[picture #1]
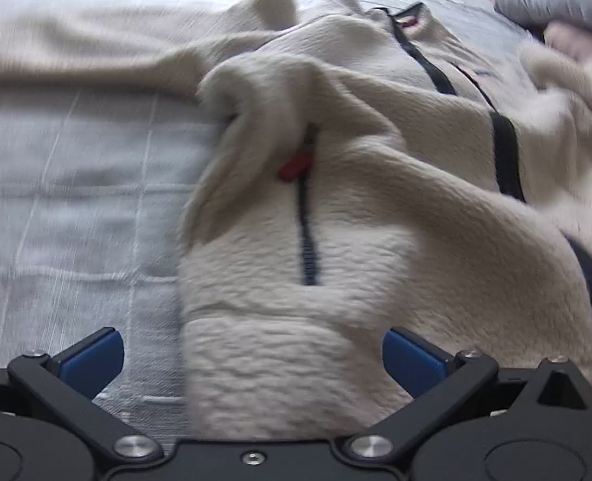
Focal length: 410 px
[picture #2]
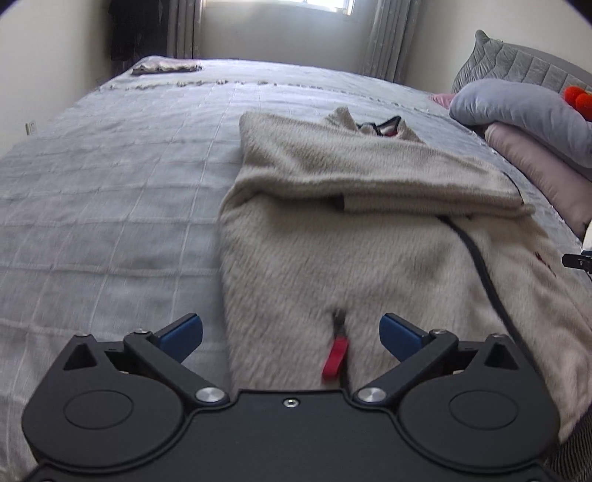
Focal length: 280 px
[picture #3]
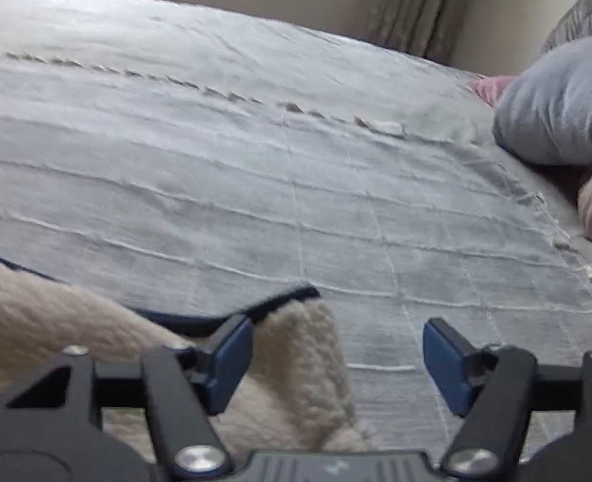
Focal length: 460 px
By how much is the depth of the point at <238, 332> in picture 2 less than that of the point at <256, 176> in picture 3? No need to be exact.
242 mm
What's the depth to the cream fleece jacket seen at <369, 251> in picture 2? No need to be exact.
249 mm
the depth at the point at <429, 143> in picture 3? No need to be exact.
598 mm
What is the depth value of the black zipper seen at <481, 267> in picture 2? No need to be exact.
261 mm
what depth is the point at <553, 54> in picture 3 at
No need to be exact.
668 mm
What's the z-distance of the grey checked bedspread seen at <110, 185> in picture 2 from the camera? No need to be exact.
301 mm
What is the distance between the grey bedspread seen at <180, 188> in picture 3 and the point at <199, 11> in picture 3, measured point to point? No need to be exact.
851 mm
